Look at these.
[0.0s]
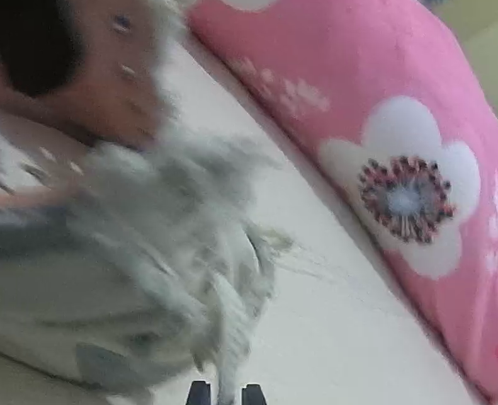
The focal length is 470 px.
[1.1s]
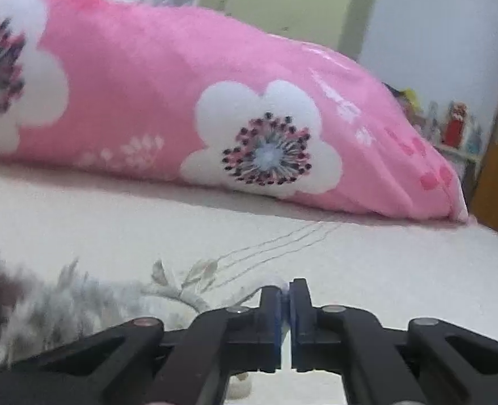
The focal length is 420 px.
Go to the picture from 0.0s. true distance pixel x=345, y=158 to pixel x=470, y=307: 31cm
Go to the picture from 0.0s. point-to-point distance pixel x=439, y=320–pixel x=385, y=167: 28cm
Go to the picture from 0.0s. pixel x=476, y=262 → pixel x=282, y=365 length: 45cm
